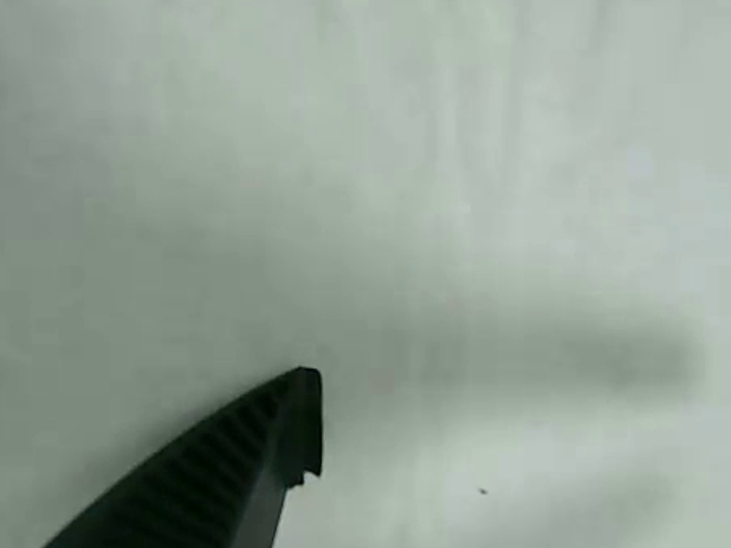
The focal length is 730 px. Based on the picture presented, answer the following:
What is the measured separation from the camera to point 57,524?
119 millimetres

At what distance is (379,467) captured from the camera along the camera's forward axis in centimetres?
12.4

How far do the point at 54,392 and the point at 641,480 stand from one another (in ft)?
0.329

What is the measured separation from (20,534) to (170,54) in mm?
81

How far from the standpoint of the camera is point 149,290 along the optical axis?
4.41 inches

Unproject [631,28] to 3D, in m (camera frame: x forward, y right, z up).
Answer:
(0.113, 0.040, 0.037)

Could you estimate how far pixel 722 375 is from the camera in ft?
0.422

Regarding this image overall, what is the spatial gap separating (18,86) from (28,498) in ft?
0.213

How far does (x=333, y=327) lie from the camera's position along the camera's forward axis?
0.385ft

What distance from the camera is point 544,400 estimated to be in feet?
0.411

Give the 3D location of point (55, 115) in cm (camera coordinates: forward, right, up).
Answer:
(10.4, -4.5, 2.3)

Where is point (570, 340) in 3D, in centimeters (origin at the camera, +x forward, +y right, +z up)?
(12.3, 3.4, -1.1)

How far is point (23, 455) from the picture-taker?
0.379ft

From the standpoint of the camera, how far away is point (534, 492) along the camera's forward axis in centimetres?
12.9

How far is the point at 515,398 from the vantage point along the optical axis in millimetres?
124

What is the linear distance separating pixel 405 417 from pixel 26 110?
0.075 metres

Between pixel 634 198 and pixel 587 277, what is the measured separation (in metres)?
0.014
